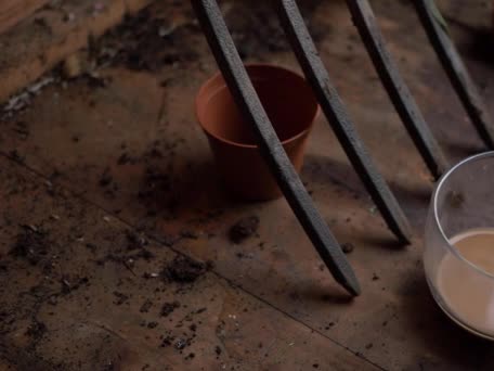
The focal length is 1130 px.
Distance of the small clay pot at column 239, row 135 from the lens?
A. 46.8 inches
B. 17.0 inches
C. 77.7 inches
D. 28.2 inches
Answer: D
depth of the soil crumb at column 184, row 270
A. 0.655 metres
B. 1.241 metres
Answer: A
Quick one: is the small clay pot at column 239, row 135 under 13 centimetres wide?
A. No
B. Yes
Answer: B
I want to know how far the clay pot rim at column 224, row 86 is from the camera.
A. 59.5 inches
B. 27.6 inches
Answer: B
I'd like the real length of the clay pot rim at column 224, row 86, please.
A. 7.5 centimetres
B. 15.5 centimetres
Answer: A
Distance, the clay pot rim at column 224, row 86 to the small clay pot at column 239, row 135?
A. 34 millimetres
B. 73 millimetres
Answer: A
